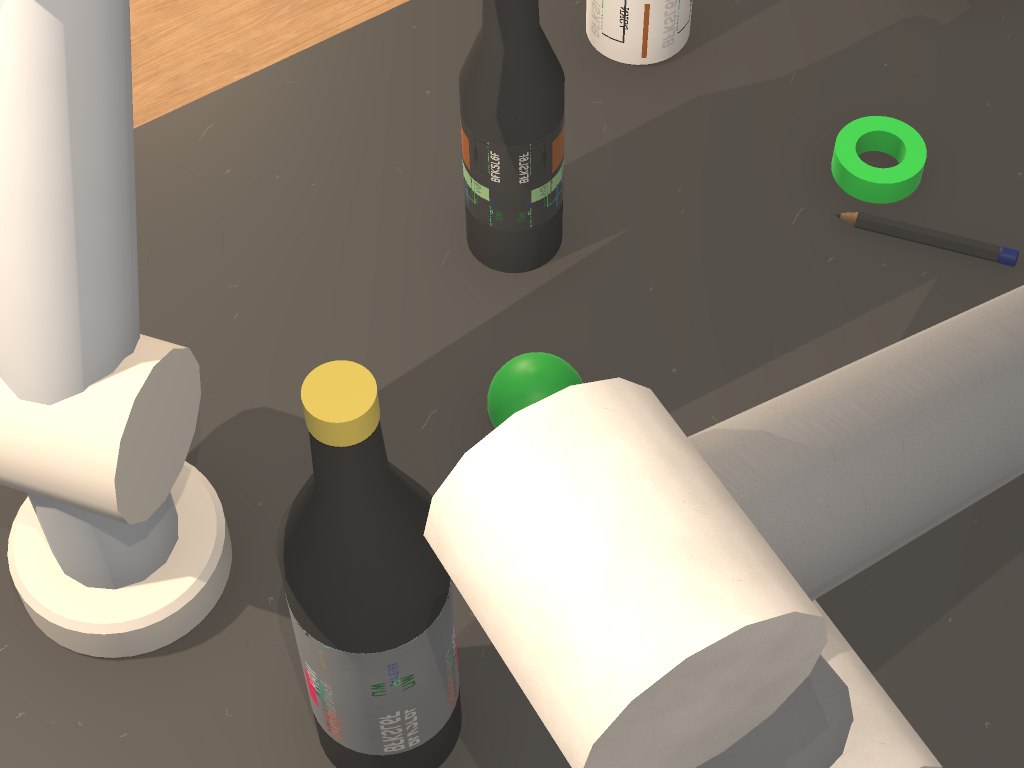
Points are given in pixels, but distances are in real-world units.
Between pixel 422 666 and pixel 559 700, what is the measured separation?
273mm

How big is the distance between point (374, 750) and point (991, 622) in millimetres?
342

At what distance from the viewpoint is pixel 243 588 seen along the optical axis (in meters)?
1.026

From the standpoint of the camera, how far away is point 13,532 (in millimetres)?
1009

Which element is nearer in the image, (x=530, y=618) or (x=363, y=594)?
(x=530, y=618)

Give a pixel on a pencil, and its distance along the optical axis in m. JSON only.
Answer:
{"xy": [932, 237], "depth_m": 1.150}

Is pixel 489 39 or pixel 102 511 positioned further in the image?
pixel 489 39

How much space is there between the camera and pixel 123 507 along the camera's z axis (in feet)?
2.888

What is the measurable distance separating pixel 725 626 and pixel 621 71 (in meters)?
0.726

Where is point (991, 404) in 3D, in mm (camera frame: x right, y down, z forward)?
(195, 8, 760)

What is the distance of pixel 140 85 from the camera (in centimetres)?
234.6

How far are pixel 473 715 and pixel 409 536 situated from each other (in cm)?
21.3

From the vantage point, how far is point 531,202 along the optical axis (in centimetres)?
109.9

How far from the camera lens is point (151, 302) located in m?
1.141

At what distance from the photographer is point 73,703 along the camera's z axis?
3.239 ft

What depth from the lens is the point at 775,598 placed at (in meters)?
0.595

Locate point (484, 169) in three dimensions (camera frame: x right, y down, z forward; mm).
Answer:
(-16, -124, 1079)

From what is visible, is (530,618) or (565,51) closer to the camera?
(530,618)
